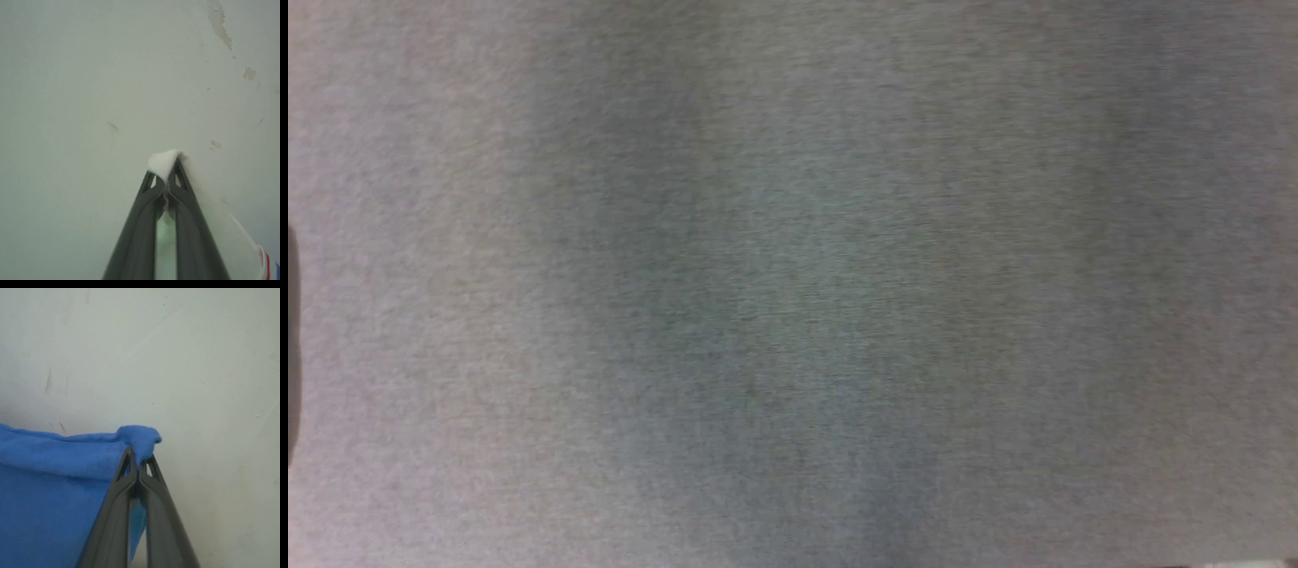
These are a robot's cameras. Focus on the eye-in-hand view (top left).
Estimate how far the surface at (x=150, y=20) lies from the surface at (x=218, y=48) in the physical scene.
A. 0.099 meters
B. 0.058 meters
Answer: A
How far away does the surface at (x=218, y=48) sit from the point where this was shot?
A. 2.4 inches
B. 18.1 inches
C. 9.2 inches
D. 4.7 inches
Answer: C
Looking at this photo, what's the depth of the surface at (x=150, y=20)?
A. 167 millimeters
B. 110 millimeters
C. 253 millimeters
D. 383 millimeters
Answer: C
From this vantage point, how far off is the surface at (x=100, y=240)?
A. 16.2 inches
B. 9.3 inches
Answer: B
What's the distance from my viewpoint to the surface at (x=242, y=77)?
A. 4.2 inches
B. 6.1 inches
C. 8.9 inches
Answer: C
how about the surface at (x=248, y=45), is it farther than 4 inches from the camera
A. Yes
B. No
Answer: A
